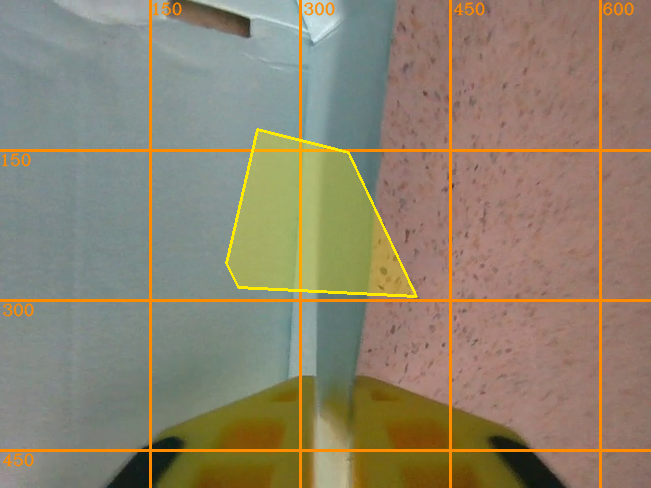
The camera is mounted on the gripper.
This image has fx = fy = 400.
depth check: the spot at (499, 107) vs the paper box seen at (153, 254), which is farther The spot at (499, 107).
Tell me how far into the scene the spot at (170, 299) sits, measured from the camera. Around 10.6 cm.
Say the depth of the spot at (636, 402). Around 24.7 cm.
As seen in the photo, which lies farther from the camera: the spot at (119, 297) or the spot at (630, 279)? The spot at (630, 279).
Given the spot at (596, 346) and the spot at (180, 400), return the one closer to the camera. The spot at (180, 400).
